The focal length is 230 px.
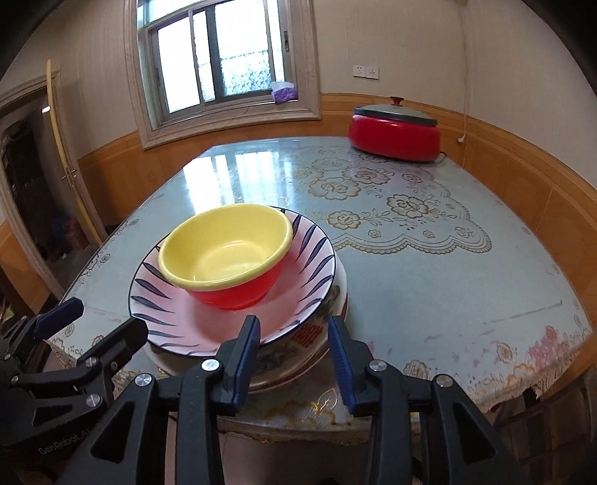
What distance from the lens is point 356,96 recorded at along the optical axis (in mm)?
1171

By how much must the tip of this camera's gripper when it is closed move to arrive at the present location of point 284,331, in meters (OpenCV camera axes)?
(-0.007, 0.006, 0.001)

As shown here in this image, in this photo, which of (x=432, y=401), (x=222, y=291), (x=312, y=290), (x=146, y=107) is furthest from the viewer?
(x=146, y=107)

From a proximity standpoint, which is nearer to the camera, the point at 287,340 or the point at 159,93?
the point at 287,340

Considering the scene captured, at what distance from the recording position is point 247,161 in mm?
642

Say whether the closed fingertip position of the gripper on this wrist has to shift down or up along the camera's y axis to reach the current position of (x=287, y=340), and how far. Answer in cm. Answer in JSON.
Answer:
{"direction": "down", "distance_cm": 2.3}

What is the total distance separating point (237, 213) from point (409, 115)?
1.994 feet

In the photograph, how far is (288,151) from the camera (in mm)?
691

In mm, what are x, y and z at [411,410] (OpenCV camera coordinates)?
(42, 53, 61)

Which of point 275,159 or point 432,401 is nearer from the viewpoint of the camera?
point 432,401

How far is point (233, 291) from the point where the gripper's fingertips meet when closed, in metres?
0.053

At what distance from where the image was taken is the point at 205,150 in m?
1.473

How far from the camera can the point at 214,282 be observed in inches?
5.65

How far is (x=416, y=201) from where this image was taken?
405 mm

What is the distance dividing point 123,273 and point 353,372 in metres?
0.381

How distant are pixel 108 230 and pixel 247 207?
9.276 ft

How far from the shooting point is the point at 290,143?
781 millimetres

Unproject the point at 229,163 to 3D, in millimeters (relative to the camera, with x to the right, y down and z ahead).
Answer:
(-202, -299, 648)

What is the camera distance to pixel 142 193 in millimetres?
1723

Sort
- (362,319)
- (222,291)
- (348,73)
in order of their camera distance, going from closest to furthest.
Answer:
(222,291) < (362,319) < (348,73)

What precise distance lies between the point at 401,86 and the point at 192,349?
5.643 ft

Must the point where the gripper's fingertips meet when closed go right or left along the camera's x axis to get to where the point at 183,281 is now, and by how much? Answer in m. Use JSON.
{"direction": "left", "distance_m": 0.078}

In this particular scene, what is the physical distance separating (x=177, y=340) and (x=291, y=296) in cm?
10.6

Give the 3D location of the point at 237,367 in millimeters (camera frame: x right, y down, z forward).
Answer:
(-21, 40, 77)

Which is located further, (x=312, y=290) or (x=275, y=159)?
(x=275, y=159)

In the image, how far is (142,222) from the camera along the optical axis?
424 mm

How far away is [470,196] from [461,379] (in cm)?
47.1
